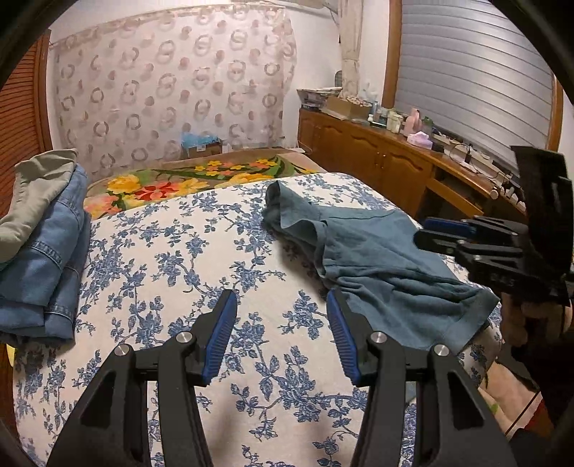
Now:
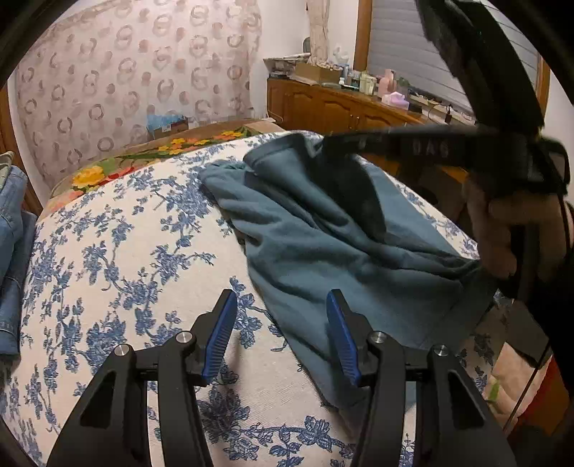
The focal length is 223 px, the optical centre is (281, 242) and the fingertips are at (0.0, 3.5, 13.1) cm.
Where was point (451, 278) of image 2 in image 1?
[456, 302]
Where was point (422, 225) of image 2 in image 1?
[434, 260]
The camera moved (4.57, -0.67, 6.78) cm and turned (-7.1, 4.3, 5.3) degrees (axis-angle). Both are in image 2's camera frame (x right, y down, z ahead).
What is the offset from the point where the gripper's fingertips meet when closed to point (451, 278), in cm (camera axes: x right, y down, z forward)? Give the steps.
Same point in image 1: (456, 302)
Lens distortion: too large to triangulate
Estimated depth ≈ 15.8 cm
Right of the camera ≈ 15.6 cm
Down from the camera ≈ 3.3 cm
From the fingertips = (right, down, depth) − fingertips = (15.6, 3.3, 15.8) − (0.0, 3.5, 13.1) = (15.6, -0.2, 2.7) cm
Between the fingers? no
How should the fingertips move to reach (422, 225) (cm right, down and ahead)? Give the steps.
Same point in image 1: (434, 260)
Lens distortion: too large to triangulate
Estimated depth ≈ 21.6 cm
Right of the camera ≈ 15.9 cm
Down from the camera ≈ -2.0 cm
From the fingertips = (right, down, depth) − fingertips = (15.9, -2.0, 21.6) − (0.0, 3.5, 13.1) = (15.9, -5.5, 8.5) cm
Between the fingers? no
